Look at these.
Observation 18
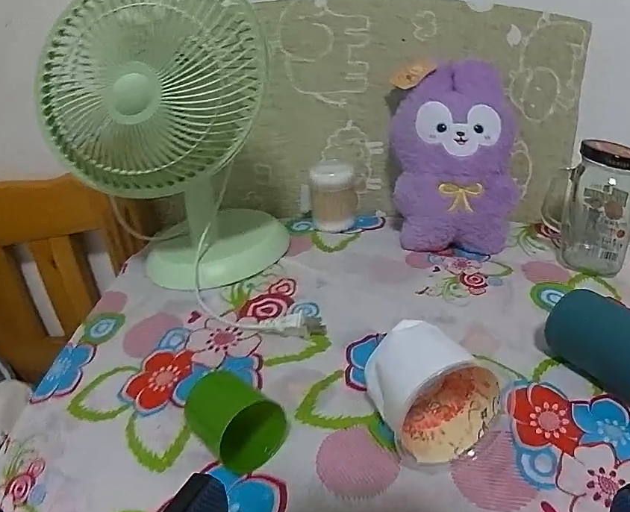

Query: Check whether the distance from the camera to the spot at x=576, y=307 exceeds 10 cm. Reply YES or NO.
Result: YES
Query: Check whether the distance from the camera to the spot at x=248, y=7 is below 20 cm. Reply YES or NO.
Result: NO
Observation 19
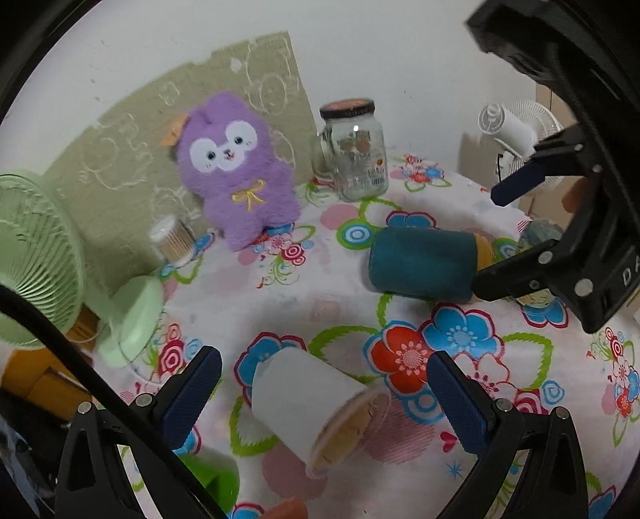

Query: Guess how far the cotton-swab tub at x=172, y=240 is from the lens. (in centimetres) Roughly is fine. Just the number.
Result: 32
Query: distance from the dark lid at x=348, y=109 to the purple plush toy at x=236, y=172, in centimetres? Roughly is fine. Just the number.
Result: 16
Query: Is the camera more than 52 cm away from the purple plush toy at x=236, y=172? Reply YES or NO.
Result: NO
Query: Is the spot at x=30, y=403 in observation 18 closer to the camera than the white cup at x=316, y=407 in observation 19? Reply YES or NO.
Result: NO
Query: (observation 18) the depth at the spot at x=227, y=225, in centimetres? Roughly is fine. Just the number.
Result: 56
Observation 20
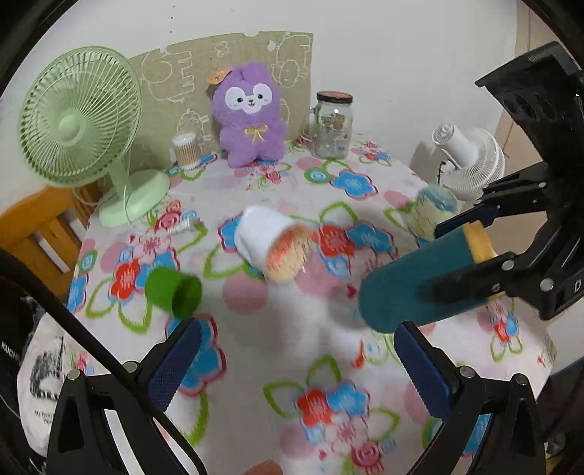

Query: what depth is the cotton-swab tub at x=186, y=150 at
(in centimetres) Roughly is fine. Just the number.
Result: 43
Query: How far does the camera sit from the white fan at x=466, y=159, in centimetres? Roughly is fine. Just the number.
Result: 56
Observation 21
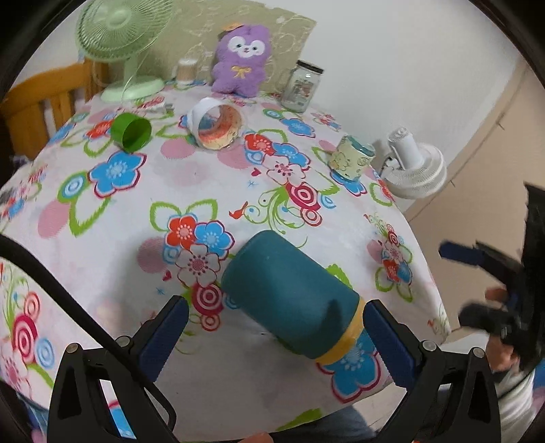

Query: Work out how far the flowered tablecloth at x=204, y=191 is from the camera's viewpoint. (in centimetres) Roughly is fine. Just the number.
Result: 23
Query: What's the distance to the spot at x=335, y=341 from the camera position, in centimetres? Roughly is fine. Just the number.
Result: 13
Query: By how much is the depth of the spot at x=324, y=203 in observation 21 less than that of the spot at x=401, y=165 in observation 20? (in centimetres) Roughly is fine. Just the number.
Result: 19
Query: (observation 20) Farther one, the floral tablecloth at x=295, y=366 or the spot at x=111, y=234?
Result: spot at x=111, y=234
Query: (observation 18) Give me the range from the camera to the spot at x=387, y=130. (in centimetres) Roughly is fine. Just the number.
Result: 55
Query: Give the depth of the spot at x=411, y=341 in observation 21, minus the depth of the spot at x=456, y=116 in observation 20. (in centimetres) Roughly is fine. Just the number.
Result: -61
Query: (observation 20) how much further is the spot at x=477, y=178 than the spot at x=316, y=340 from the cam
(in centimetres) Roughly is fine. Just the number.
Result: 33
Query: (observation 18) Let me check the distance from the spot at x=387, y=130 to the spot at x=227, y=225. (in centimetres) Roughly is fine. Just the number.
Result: 23
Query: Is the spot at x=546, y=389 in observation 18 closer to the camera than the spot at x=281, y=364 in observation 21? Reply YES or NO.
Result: NO
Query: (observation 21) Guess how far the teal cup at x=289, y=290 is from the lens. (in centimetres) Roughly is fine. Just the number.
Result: 14
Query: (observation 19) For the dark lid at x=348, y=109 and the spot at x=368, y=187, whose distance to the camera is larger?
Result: spot at x=368, y=187
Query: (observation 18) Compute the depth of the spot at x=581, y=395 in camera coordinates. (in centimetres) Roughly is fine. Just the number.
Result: 29
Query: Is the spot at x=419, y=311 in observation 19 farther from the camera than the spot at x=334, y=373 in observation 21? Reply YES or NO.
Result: YES
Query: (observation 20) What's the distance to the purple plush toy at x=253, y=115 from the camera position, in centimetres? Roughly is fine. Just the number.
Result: 39
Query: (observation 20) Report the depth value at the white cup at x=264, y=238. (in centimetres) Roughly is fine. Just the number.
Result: 23
